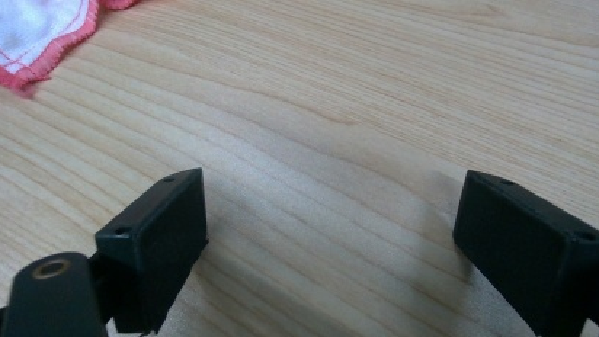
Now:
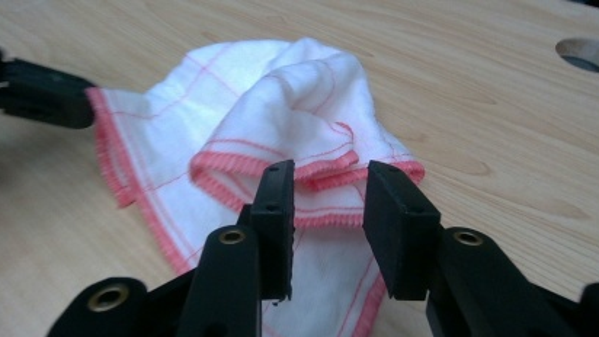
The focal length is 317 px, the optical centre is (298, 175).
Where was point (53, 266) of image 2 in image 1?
out of view
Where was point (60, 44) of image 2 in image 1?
out of view
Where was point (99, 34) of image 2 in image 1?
out of view
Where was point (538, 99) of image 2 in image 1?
out of view
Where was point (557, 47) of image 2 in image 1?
out of view
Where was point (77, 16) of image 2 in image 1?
out of view
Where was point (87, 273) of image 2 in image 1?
out of view
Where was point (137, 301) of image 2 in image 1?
on the gripper
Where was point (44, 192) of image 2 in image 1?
out of view
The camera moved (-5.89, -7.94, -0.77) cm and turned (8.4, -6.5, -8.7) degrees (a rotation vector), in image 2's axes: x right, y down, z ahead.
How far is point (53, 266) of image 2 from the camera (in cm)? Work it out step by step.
In image 1: out of view, so can't triangulate
Depth ≈ 15.9 cm
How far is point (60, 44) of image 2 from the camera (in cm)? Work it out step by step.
In image 1: out of view, so can't triangulate
Depth ≈ 28.0 cm
